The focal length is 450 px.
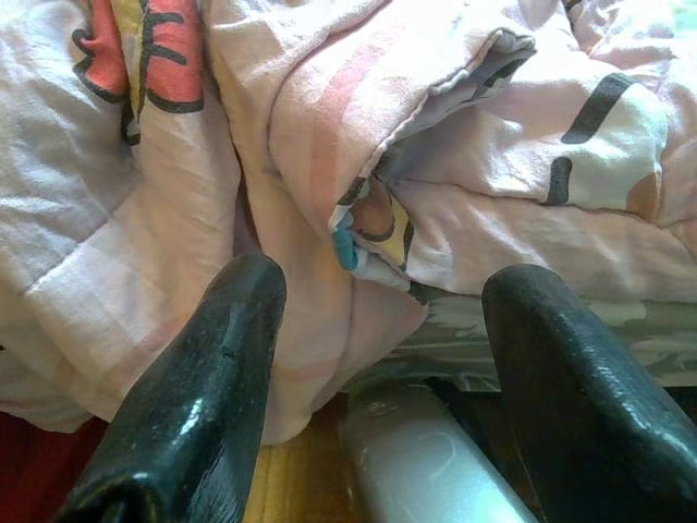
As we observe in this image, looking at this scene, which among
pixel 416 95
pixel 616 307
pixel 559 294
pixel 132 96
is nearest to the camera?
pixel 559 294

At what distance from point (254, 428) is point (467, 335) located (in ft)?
0.672

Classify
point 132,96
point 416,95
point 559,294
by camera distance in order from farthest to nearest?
point 132,96 → point 416,95 → point 559,294

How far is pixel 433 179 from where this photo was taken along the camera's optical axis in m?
0.189

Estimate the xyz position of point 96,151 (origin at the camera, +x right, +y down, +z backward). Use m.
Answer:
(-0.100, -0.044, -0.175)

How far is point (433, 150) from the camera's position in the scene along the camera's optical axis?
18.5 centimetres

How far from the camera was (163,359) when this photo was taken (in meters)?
0.064

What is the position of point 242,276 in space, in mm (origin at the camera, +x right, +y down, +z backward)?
(-21, 3, -90)

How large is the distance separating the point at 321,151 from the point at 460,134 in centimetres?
6.9

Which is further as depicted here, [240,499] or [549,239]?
[549,239]

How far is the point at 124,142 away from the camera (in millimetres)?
184

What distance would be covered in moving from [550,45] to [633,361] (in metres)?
0.206

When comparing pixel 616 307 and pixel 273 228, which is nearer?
pixel 273 228

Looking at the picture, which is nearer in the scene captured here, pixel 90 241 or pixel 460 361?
pixel 90 241

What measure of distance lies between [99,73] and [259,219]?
0.083 meters

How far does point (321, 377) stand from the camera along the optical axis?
0.769 ft

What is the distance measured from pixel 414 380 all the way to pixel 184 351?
9.61 inches

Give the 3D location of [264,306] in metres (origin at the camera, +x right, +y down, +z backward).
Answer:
(-0.016, 0.008, -0.083)

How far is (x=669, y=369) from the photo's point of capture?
0.956 feet

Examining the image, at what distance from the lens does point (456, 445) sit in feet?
0.707

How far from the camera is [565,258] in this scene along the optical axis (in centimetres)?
19.8

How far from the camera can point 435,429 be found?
22.9 cm

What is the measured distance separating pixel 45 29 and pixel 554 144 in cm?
21.0
